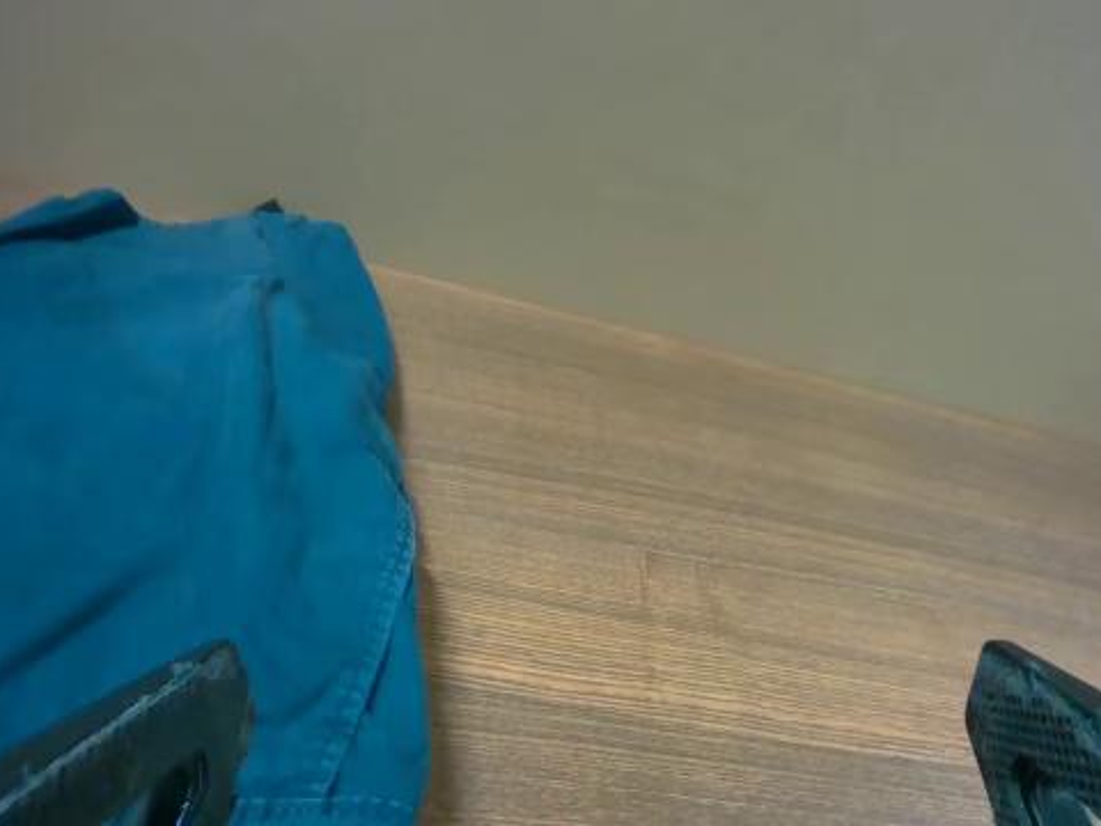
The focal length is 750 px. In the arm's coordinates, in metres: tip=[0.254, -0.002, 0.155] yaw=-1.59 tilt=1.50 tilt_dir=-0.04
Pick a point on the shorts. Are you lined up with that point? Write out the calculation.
Shorts: pixel (113, 462)
Going straight down, the gripper lands: below the image
Offset right in the image: about -0.155 m
Offset up in the image: about 0.159 m
Image right, in the arm's axes = (cos(yaw), sin(yaw)) = (cos(-1.59), sin(-1.59)) = (-0.019, -1.000)
Image up, in the arm's axes = (-sin(yaw), cos(yaw)) = (1.000, -0.019)
Move = offset right * image right + offset up * image up = -0.155 * (-0.019, -1.000) + 0.159 * (1.000, -0.019) = (0.162, 0.152) m
Goal = tip + move = (0.254, -0.002) + (0.162, 0.152) = (0.416, 0.150) m
Length of the move = sqrt(0.162^2 + 0.152^2) = 0.222 m
Lined up (within 0.02 m)? 0.222 >= 0.02, so no
